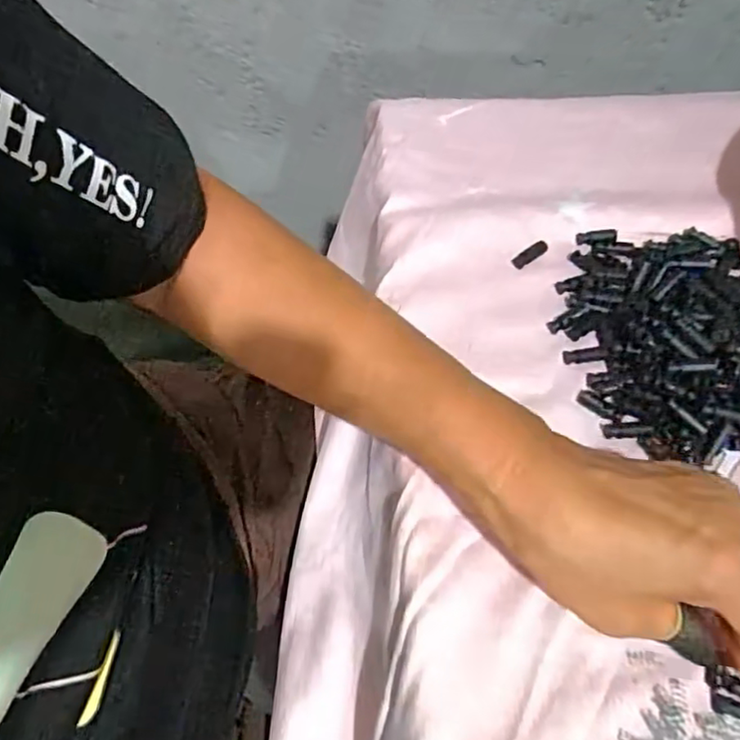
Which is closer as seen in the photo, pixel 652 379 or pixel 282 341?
pixel 282 341

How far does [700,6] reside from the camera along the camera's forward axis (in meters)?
0.71

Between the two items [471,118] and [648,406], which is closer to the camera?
[648,406]

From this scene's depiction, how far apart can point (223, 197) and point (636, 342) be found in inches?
9.61

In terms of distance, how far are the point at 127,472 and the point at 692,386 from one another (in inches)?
12.02

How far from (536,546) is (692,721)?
0.11 meters

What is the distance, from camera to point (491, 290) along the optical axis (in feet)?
1.32

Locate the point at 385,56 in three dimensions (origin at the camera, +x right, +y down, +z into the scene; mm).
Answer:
(18, -376, 743)

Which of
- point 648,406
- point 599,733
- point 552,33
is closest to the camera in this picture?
point 599,733

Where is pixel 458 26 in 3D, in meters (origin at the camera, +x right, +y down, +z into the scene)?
(0.100, -0.391, 0.712)

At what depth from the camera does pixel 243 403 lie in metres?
0.45

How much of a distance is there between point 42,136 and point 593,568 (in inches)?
10.24

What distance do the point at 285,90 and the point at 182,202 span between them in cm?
57.2

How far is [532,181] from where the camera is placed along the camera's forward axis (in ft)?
1.47

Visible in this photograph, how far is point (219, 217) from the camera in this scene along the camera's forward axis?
310 mm

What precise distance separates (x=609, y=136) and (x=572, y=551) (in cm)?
34.8

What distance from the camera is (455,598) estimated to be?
0.31 m

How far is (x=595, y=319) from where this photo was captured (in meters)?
0.38

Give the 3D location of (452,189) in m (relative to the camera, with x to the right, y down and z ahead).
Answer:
(0.058, -0.128, 0.444)

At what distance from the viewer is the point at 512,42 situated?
0.73m

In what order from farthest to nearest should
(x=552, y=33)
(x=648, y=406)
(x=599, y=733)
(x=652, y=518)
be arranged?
1. (x=552, y=33)
2. (x=648, y=406)
3. (x=599, y=733)
4. (x=652, y=518)

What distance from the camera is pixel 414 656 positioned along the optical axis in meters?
0.29
